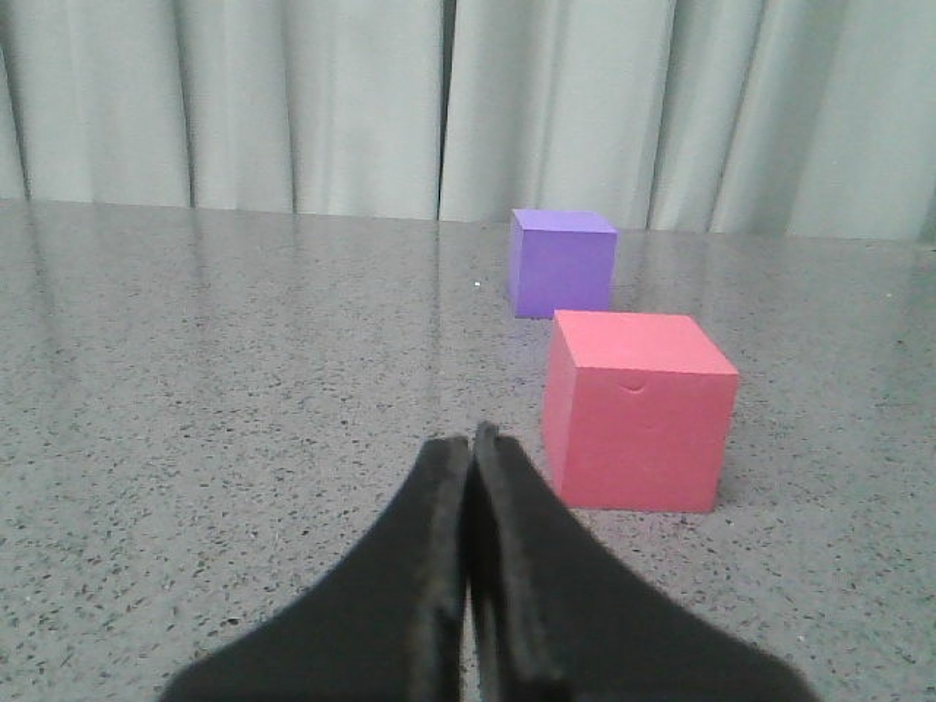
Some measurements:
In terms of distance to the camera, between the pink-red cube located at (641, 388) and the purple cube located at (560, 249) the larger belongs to the purple cube.
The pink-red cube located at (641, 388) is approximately 0.077 m in width.
